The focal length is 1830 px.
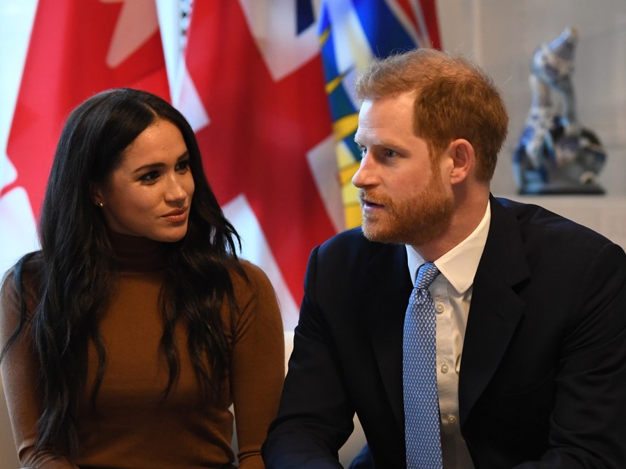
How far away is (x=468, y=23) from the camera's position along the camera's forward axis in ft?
21.4

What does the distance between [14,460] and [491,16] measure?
10.6 feet

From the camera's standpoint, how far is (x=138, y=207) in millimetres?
3456

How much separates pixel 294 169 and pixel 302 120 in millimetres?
160

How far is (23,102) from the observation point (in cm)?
490

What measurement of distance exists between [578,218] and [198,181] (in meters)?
2.18

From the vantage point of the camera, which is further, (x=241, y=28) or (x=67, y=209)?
(x=241, y=28)

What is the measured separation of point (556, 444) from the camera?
2.85 metres

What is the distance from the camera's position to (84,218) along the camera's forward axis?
3573 mm

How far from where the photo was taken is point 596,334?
290 cm

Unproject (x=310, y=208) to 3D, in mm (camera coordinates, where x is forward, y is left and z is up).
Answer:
(5302, 6, 76)

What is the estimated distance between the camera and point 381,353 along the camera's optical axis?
3161 millimetres

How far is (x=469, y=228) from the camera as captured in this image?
3146 mm

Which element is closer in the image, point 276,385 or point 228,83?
point 276,385

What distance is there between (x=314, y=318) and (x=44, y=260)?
0.62m

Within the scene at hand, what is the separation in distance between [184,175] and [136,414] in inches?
18.8

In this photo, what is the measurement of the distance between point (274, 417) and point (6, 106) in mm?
2008

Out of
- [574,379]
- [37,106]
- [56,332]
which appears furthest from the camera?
[37,106]

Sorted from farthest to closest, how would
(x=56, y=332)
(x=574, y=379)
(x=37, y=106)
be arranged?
(x=37, y=106)
(x=56, y=332)
(x=574, y=379)

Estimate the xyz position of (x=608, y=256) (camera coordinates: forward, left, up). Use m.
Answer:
(2.99, -0.48, -0.04)

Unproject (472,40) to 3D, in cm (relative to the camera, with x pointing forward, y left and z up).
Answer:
(650, -57, 69)

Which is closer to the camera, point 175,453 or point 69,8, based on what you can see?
point 175,453

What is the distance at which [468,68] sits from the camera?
3.10 m
